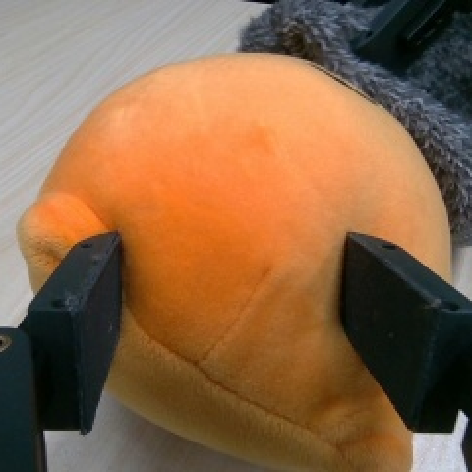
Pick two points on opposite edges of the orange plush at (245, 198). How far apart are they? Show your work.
Real size ≈ 9.3 cm
Opposite edges: (195, 439), (276, 56)
Size in pixels = √((276 − 195)² + (439 − 56)²) = 391 px
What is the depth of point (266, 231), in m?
0.087
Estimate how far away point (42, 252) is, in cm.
9.4
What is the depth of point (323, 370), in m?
0.089
